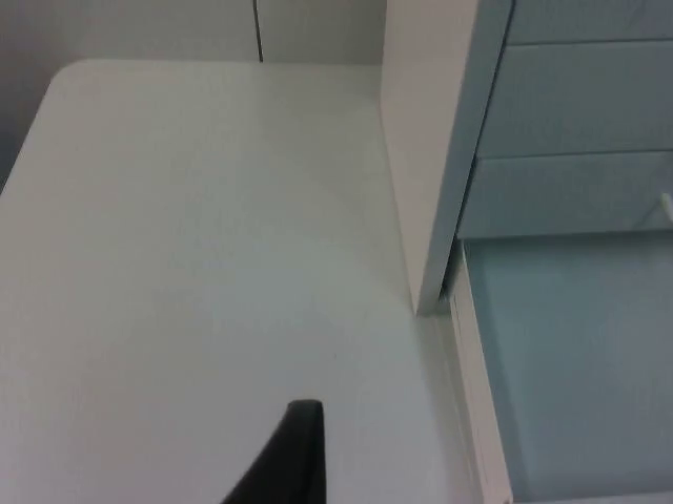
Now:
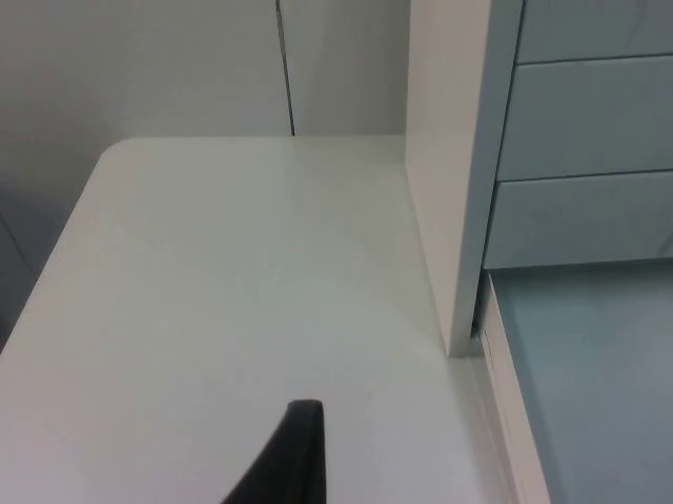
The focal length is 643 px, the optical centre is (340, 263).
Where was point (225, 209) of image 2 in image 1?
[189, 146]
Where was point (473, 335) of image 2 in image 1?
[442, 296]
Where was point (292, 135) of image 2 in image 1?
[261, 62]
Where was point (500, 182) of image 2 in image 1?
[479, 158]
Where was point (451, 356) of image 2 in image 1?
[419, 315]
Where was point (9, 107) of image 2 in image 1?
out of view
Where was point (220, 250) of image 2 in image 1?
[184, 193]
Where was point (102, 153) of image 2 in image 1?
[54, 74]
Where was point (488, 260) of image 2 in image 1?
[462, 230]
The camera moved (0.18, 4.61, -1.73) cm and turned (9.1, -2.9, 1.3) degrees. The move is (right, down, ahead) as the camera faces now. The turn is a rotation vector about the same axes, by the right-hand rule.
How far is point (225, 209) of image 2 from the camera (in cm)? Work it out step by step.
In image 1: (189, 146)
Lens distortion: small
With the camera's turn undone = (189, 146) rotated by (-9.1, 2.9, -1.3) degrees = (224, 253)
Shift in y = 253 − 209 = 44 px
Pixels from centre = 253 − 263 = -10 px
Depth = (focal length × move down − pixels from centre × move ahead) / shift = (643 × 4.61 − (-10) × (-1.73)) / 44 = (2964.23 − 17.3) / 44 = 2946.93 / 44 = 67.0 cm
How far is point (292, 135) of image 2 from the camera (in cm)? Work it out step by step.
In image 1: (261, 62)
Lens distortion: small
With the camera's turn undone = (261, 62) rotated by (-9.1, 2.9, -1.3) degrees = (293, 172)
Shift in y = 172 − 135 = 37 px
Pixels from centre = 172 − 263 = -91 px
Depth = (focal length × move down − pixels from centre × move ahead) / shift = (643 × 4.61 − (-91) × (-1.73)) / 37 = (2964.23 − 157.43) / 37 = 2806.8 / 37 = 75.9 cm
